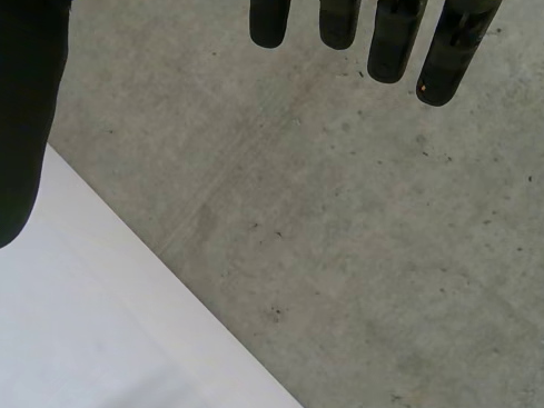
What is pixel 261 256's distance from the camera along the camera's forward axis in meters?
0.677

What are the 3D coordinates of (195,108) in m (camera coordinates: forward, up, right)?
(0.716, 0.157, -0.127)

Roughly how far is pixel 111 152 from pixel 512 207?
2.061ft

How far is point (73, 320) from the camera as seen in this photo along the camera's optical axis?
44.9cm

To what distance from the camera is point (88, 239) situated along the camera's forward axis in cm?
60.8

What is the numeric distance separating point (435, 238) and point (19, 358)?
0.510m

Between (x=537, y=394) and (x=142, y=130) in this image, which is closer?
(x=537, y=394)

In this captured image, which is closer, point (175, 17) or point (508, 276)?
point (508, 276)

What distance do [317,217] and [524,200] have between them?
0.272 m

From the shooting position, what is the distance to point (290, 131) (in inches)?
26.38

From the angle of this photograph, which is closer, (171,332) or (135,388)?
(135,388)

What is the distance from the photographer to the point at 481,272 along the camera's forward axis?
0.591 m

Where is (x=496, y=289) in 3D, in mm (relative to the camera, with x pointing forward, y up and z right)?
(585, -112, 294)

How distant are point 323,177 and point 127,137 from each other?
0.350 metres

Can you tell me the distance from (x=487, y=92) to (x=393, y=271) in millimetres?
272

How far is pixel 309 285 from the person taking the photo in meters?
0.654

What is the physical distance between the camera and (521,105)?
1.914 ft

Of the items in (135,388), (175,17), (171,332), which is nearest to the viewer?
(135,388)

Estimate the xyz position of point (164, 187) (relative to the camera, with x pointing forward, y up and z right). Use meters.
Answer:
(0.728, 0.028, -0.181)

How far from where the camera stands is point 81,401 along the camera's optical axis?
14.61 inches

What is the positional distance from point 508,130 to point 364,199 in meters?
0.207

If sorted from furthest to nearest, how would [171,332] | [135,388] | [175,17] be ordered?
[175,17]
[171,332]
[135,388]

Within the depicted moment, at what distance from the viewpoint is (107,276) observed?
1.846ft
